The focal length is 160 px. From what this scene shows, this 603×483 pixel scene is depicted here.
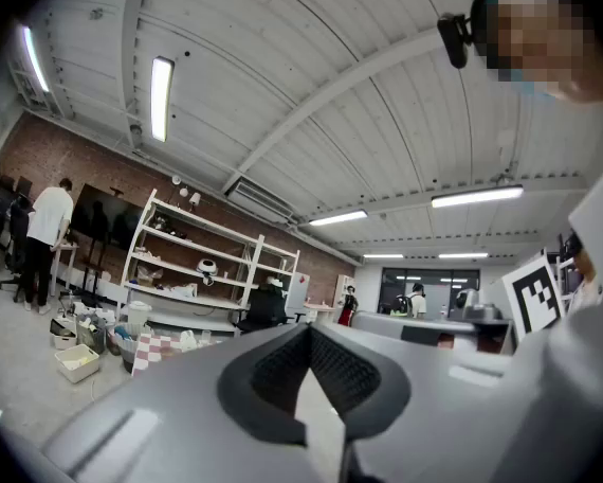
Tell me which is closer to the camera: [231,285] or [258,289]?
[258,289]

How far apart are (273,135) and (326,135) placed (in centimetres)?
59.2

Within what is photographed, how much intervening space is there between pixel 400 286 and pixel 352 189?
476.4 centimetres

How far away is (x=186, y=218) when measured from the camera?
8.018 ft

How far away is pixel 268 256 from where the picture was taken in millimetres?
3767

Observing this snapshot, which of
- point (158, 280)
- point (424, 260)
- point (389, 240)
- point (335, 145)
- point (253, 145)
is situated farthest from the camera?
point (424, 260)

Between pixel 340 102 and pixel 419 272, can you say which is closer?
pixel 340 102

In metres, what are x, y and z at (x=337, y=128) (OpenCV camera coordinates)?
(0.387, -1.222, 1.500)

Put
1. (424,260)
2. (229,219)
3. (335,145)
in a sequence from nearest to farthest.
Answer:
(335,145) → (229,219) → (424,260)

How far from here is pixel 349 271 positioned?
6.240m

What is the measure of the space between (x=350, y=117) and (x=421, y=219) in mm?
2432

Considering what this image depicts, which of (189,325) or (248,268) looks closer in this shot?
(189,325)

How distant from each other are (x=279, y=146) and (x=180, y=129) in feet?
5.048

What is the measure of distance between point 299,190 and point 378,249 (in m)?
3.304

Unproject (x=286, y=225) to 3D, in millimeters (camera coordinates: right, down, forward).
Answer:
(-387, -416, 3995)

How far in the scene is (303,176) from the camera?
2.443 m

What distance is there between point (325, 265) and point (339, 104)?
4.542 meters

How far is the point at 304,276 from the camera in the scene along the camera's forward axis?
3.722m

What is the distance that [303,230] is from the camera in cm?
459.4

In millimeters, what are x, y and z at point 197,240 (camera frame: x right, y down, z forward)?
(-1989, -21, 2741)

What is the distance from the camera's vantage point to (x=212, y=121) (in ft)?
5.269

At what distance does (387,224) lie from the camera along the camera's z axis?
3.223m

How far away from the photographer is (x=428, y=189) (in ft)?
6.216
